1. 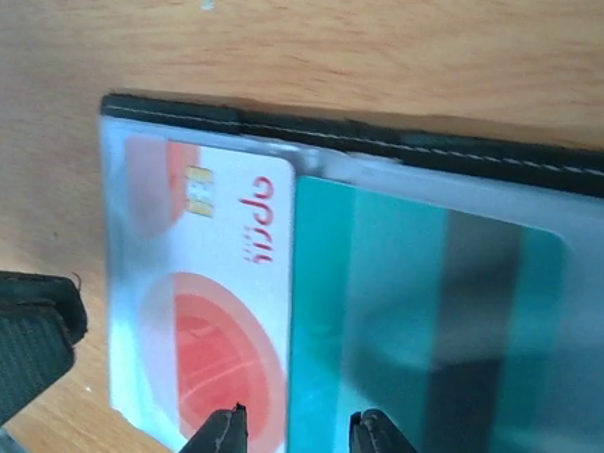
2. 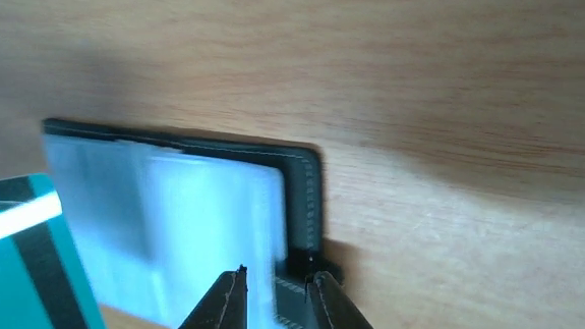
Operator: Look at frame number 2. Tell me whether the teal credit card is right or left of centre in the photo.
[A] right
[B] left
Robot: B
